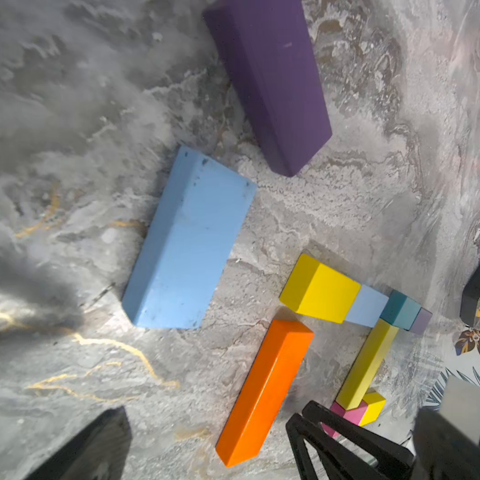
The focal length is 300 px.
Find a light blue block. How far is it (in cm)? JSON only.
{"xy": [206, 198], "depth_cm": 10.5}
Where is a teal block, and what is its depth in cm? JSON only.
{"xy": [402, 309], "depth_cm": 28.8}
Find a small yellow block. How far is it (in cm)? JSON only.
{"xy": [375, 401], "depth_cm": 35.7}
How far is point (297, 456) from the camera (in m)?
0.238
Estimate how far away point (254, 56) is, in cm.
9.7
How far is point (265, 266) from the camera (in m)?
0.160
